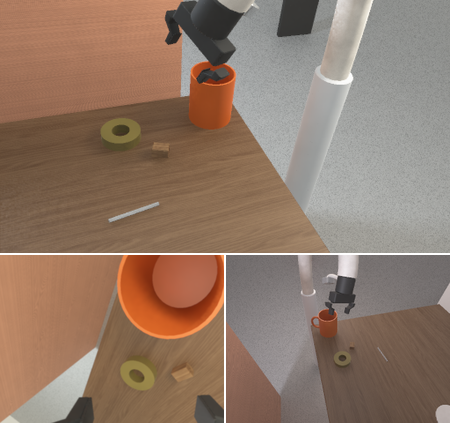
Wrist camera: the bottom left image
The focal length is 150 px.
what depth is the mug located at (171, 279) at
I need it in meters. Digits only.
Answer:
0.199
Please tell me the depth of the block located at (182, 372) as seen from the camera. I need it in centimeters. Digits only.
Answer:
22.9
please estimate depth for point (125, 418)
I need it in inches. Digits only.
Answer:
15.4
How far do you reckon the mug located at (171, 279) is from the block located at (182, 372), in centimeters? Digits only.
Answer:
14.1
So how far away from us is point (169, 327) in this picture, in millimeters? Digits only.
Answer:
149
